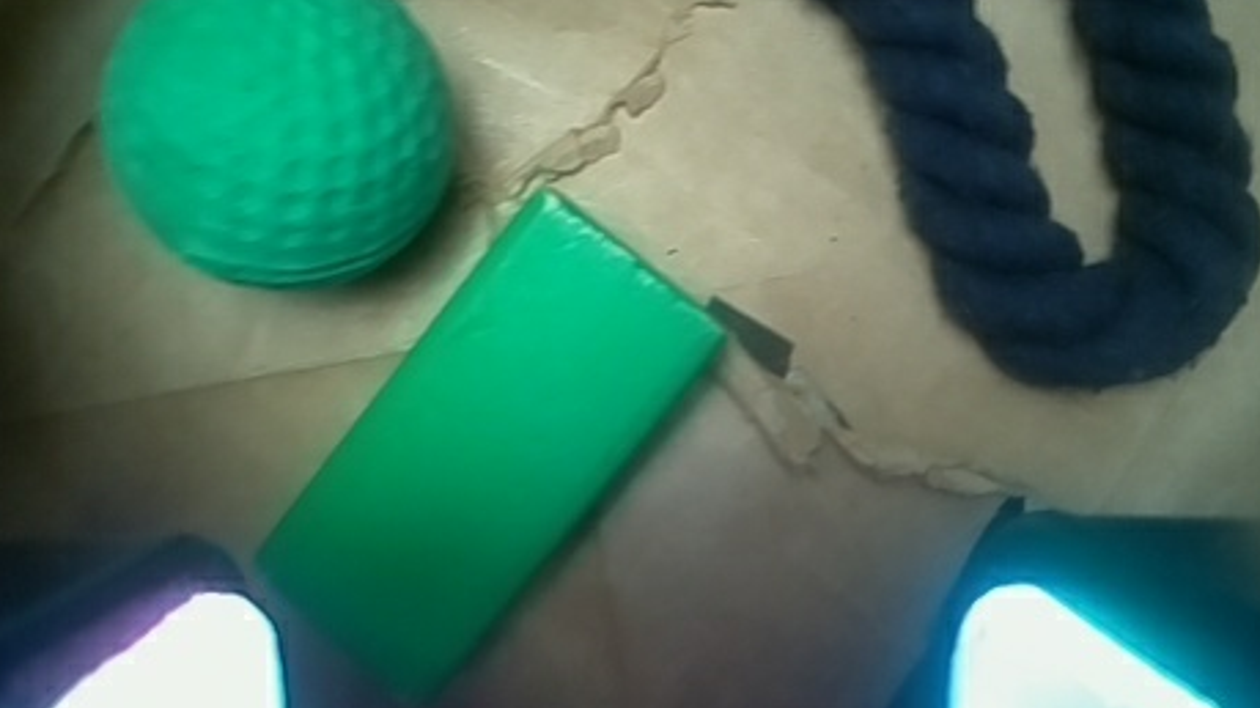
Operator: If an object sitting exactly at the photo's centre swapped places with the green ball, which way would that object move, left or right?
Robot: left
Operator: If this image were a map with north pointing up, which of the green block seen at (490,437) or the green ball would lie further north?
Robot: the green ball
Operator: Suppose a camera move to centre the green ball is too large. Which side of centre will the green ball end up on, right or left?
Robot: right
